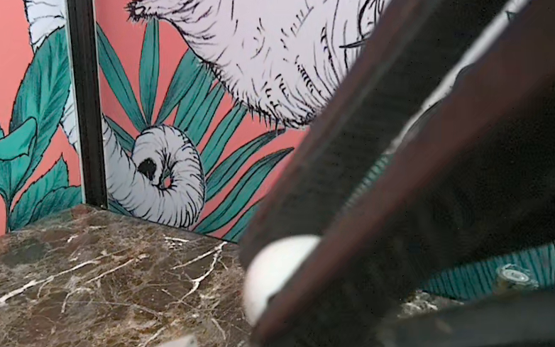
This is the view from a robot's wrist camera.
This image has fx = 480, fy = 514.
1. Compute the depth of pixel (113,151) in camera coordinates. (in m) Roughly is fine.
Around 0.90 meters
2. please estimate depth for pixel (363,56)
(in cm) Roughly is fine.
Around 7 centimeters
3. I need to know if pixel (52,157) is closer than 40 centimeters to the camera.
No
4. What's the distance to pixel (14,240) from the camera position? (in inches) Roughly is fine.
Around 27 inches
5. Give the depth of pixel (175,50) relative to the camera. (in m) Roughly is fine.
Around 0.81 meters
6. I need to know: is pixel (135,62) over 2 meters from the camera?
No
